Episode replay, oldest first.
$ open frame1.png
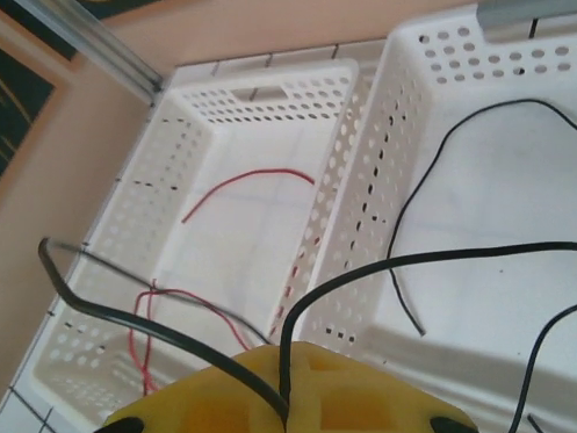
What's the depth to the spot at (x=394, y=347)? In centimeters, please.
33
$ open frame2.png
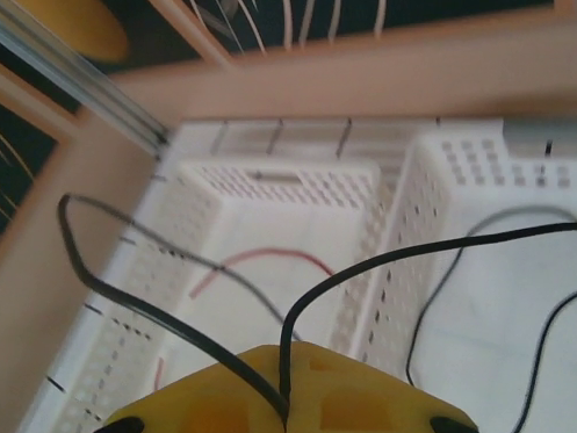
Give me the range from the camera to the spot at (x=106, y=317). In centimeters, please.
46
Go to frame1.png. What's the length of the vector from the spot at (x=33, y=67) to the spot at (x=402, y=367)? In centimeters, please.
62
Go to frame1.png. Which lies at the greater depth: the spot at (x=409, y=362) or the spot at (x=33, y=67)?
spot at (x=33, y=67)
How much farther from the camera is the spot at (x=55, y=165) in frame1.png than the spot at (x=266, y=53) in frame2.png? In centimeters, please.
20
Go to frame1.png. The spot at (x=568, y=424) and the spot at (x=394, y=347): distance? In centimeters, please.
11
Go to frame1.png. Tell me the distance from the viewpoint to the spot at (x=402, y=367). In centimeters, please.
32
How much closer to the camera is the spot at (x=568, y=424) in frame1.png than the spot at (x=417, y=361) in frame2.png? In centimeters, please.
9
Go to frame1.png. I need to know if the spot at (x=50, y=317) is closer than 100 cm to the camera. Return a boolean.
True
